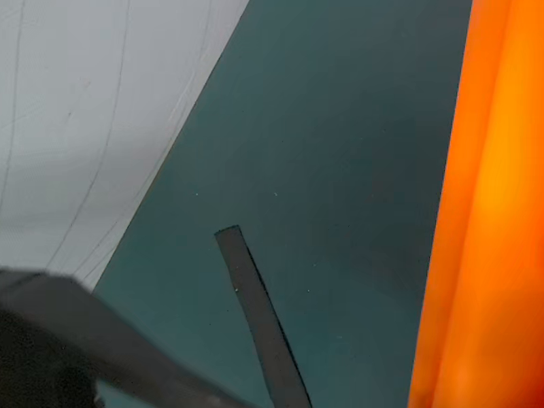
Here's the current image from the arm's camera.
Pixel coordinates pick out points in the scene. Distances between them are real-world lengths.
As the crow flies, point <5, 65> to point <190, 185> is 0.24 m.
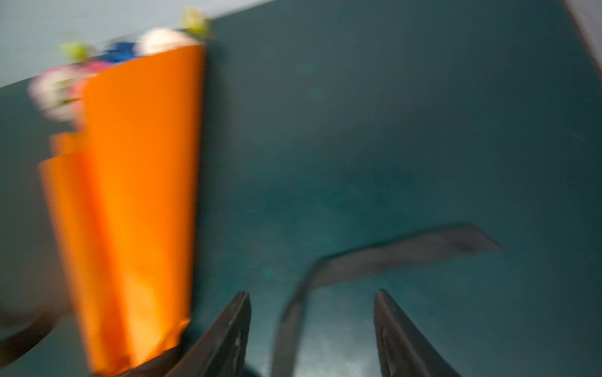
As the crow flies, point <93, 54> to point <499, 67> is 0.55 m.
